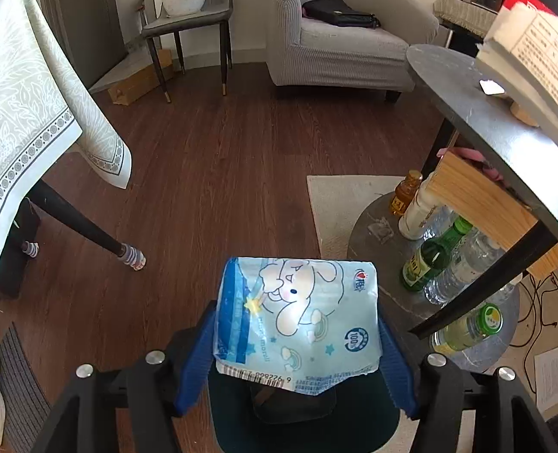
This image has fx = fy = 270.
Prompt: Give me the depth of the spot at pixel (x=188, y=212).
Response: Estimated at 753 mm.

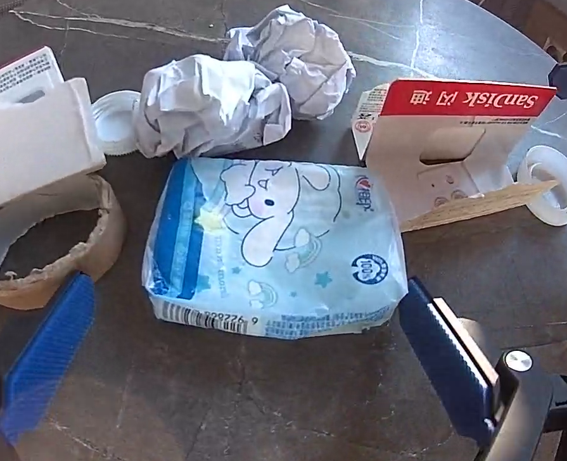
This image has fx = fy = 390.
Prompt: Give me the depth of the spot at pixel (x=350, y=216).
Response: Estimated at 124 mm.

